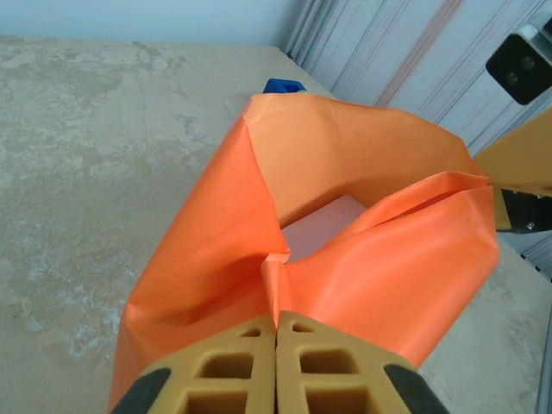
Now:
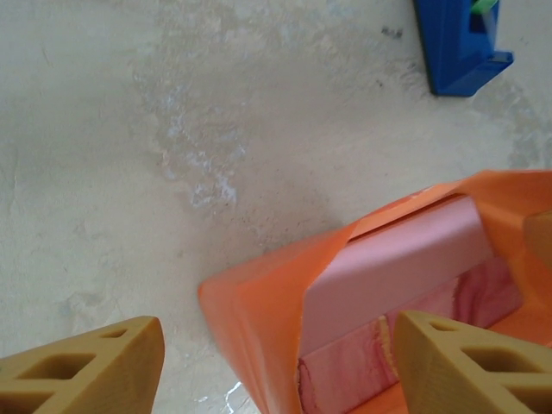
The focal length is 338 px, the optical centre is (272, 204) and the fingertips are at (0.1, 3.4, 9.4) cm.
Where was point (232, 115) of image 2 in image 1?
[110, 240]
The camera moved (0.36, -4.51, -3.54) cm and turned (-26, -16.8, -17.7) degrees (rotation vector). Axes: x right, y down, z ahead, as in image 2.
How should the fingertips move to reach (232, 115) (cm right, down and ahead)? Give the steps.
Same point in image 1: (110, 240)
Lens distortion: small
Corrected for the turn = (110, 240) rotated by (26, 16.8, 17.7) degrees = (232, 50)
Disparity in y = 50 - 115 = -65 px
Pixels from centre = 50 - 204 = -154 px
Depth = (focal length * move down - pixels from centre * move ahead) / disparity = (338 * (-4.51) - (-154) * (-3.54)) / (-65) = (-1524.38 - 545.16) / (-65) = -2069.54 / (-65) = 31.8 cm
Right of the camera = (x - centre x) * depth / focal length = (232 - 272) * 31.8 / 338 = -3.8 cm
Down from the camera = (y - centre y) * depth / focal length = (115 - 204) * 31.8 / 338 = -8.4 cm
Offset = (right, down, depth) - fingertips = (-3.8, -8.4, 31.8) - (0.1, 3.4, 9.4) = (-3.9, -11.8, 22.4) cm
Between the fingers? no
